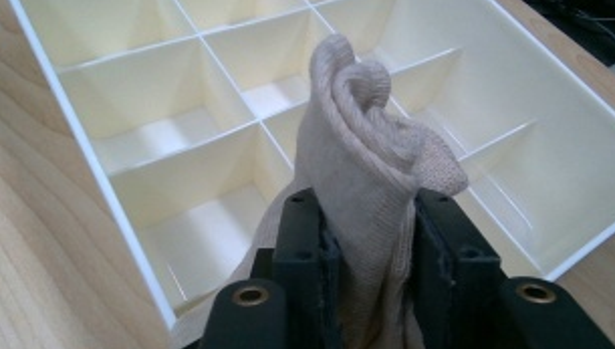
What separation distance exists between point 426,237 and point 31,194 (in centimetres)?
19.7

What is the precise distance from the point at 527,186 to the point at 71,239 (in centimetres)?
22.6

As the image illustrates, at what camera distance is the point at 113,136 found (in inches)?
9.06

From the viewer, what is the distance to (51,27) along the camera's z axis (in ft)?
0.747

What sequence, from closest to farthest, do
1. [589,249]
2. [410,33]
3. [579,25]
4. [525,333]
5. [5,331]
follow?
1. [525,333]
2. [589,249]
3. [5,331]
4. [410,33]
5. [579,25]

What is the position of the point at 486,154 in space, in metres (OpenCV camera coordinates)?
(0.088, -0.010, 0.212)

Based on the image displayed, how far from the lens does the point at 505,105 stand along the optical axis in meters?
0.228

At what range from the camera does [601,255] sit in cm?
23.6

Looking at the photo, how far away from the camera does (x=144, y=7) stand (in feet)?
0.816

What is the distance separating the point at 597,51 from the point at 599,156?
5.289ft

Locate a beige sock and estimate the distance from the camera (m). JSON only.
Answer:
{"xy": [365, 184], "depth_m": 0.088}

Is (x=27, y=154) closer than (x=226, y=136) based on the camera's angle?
No

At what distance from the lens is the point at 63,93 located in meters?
0.146

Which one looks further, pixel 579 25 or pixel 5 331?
pixel 579 25

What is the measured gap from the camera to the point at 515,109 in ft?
0.734

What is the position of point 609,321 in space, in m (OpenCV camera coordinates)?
(0.156, 0.076, 0.214)

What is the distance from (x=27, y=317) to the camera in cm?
17.9

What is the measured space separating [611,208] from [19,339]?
25.2 cm
